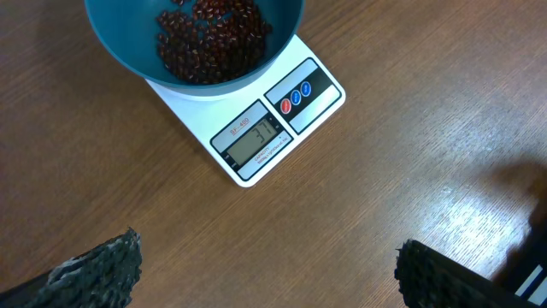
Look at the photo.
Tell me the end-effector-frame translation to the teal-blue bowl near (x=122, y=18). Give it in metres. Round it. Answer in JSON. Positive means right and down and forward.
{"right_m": -0.13, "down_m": -0.07, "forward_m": 0.20}
